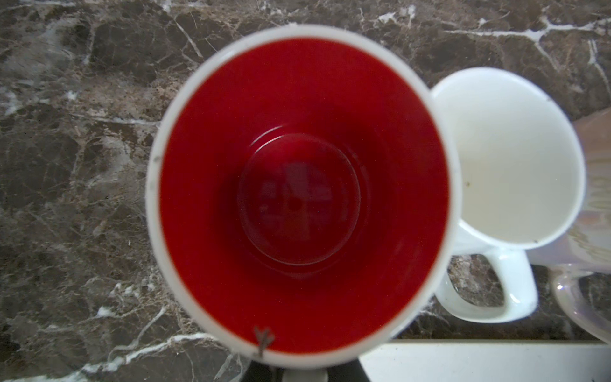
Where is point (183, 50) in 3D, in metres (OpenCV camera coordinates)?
(-0.107, -0.118, 0.192)

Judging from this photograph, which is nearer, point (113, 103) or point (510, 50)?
point (113, 103)

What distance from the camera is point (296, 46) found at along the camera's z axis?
67 mm

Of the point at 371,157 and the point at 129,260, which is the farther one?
the point at 129,260

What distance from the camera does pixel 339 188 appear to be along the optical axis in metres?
0.124

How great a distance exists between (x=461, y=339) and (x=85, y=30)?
1.281ft

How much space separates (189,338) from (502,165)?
17.9cm

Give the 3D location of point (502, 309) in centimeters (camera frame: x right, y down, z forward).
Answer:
(9.9, 5.5, 10.6)

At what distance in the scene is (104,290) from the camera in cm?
15.1

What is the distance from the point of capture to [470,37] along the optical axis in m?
0.219

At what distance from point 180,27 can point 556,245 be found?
0.323 metres

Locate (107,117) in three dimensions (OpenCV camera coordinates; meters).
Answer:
(-0.160, -0.056, 0.175)

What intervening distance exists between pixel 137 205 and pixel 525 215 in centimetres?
24.3

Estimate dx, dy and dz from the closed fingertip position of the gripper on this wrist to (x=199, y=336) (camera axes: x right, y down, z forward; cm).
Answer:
(-7.2, 4.4, 5.6)

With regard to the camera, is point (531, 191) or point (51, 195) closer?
point (531, 191)

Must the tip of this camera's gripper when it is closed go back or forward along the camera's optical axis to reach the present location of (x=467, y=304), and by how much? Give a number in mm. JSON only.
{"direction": "forward", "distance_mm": 39}

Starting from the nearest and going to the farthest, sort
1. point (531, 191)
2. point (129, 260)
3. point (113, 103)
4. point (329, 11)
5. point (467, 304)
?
point (531, 191) → point (467, 304) → point (129, 260) → point (113, 103) → point (329, 11)

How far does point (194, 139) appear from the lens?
7.0 centimetres

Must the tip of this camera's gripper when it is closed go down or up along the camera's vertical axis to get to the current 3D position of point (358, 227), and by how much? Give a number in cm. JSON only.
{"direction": "up", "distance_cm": 3.3}

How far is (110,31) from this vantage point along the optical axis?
190 millimetres

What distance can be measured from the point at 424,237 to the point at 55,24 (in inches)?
12.54

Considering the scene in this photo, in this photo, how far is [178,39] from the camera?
19.3cm

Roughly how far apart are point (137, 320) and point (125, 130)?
0.448 feet

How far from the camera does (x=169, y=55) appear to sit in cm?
18.9

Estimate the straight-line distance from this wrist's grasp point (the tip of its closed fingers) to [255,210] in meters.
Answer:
0.056

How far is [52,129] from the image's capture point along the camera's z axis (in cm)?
17.0

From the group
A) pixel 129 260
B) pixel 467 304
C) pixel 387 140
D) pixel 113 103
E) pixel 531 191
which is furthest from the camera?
pixel 113 103
